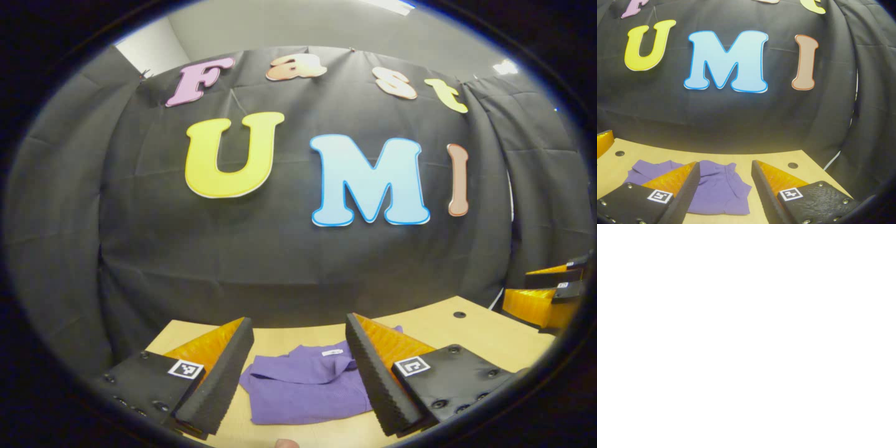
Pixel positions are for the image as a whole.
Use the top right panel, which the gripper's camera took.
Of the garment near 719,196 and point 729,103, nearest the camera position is the garment near 719,196.
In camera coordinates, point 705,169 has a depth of 46.6 cm.
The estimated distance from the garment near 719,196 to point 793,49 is 72.4 cm.
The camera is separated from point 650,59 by 43.9 cm.
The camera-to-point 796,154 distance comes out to 67.9 cm.
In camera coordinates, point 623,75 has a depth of 43.1 cm.
